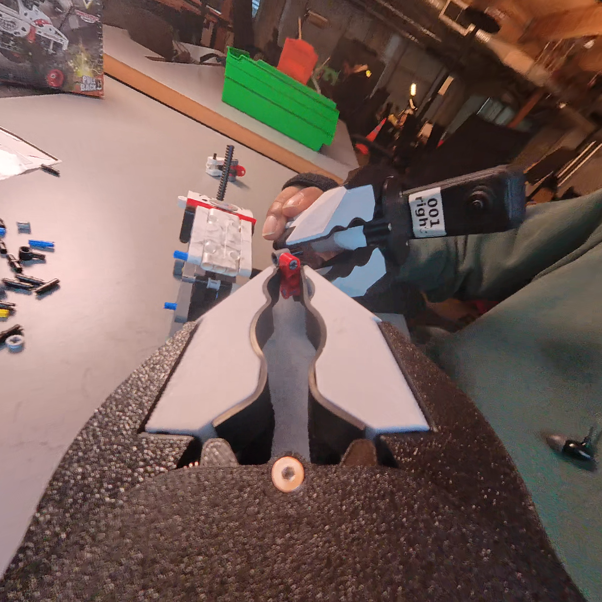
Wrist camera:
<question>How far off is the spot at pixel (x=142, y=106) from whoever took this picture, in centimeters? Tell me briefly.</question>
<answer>From the lens, the spot at pixel (x=142, y=106) is about 51.6 centimeters away.</answer>
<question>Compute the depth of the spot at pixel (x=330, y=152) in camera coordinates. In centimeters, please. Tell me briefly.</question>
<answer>From where the picture was taken, the spot at pixel (x=330, y=152) is about 79.3 centimeters away.</answer>
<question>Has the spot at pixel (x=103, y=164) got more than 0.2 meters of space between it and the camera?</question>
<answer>yes</answer>
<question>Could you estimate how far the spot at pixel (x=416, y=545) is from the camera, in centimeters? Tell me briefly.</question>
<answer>The estimated depth of the spot at pixel (x=416, y=545) from the camera is 4.4 centimeters.</answer>
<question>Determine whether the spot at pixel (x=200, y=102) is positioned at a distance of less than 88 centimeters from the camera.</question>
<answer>yes</answer>
